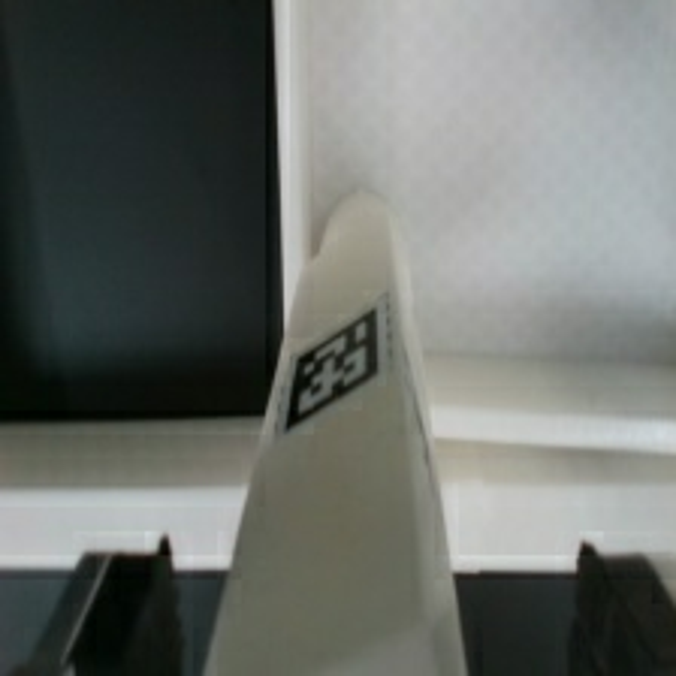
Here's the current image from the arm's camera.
Query: Please compute the straight-line distance between the spot at (22, 248) and the spot at (375, 61).
1: 0.483 m
2: 0.144 m
3: 0.887 m
4: 0.264 m
Result: 2
Query: does the spot at (354, 496) sit further than 0.1 m away from the lens
1: No
2: Yes
Result: 1
Query: distance from camera to the spot at (22, 248)?
1: 0.596 m
2: 0.335 m
3: 0.188 m
Result: 3
